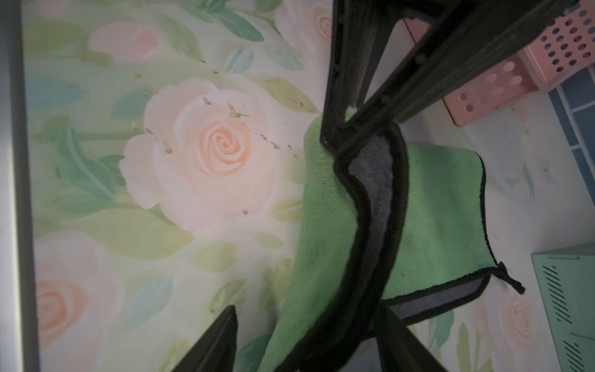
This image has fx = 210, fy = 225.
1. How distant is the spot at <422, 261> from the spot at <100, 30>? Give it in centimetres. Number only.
31.9
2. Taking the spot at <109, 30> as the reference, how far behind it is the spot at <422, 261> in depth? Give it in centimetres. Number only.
5.1
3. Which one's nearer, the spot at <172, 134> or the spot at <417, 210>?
spot at <172, 134>
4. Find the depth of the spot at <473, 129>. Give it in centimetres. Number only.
28.3
